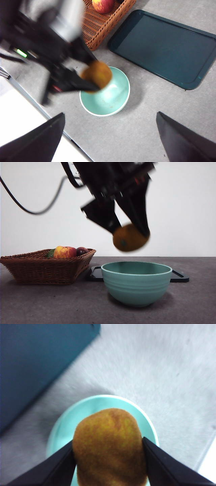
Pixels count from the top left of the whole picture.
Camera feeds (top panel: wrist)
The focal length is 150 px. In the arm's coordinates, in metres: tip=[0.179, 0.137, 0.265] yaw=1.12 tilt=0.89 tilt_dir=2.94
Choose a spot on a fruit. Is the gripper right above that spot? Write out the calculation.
Fruit: at (97, 74)
Where the gripper would land: (143, 144)
Offset right in the picture ≈ -0.057 m
Offset up in the picture ≈ 0.104 m
Picture right, in the arm's axes = (cos(yaw), sin(yaw)) = (cos(1.12), sin(1.12)) = (0.436, 0.900)
Picture up, in the arm's axes = (-sin(yaw), cos(yaw)) = (-0.900, 0.436)
Move = offset right × picture right + offset up × picture up = -0.057 × (0.436, 0.900) + 0.104 × (-0.900, 0.436) = (-0.118, -0.006) m
Goal = tip + move = (0.179, 0.137) + (-0.118, -0.006) = (0.061, 0.131) m
Length of the move = √((-0.118)² + (-0.006)²) = 0.118 m
Lined up (within 0.02 m)? 0.118 ≥ 0.02, so no
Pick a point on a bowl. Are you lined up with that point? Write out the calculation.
Bowl: at (116, 98)
Where the gripper would land: (143, 144)
Offset right in the picture ≈ -0.056 m
Offset up in the picture ≈ 0.109 m
Picture right, in the arm's axes = (cos(yaw), sin(yaw)) = (cos(1.12), sin(1.12)) = (0.436, 0.900)
Picture up, in the arm's axes = (-sin(yaw), cos(yaw)) = (-0.900, 0.436)
Move = offset right × picture right + offset up × picture up = -0.056 × (0.436, 0.900) + 0.109 × (-0.900, 0.436) = (-0.123, -0.003) m
Goal = tip + move = (0.179, 0.137) + (-0.123, -0.003) = (0.056, 0.134) m
Length of the move = √((-0.123)² + (-0.003)²) = 0.123 m
Lined up (within 0.02 m)? 0.123 ≥ 0.02, so no
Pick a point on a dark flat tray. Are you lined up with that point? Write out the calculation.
Dark flat tray: at (162, 47)
Where the gripper would land: (143, 144)
Offset right in the picture ≈ 0.073 m
Offset up in the picture ≈ 0.237 m
Picture right, in the arm's axes = (cos(yaw), sin(yaw)) = (cos(1.12), sin(1.12)) = (0.436, 0.900)
Picture up, in the arm's axes = (-sin(yaw), cos(yaw)) = (-0.900, 0.436)
Move = offset right × picture right + offset up × picture up = 0.073 × (0.436, 0.900) + 0.237 × (-0.900, 0.436) = (-0.181, 0.169) m
Goal = tip + move = (0.179, 0.137) + (-0.181, 0.169) = (-0.002, 0.306) m
Length of the move = √((-0.181)² + 0.169²) = 0.248 m
Lined up (within 0.02 m)? 0.248 ≥ 0.02, so no
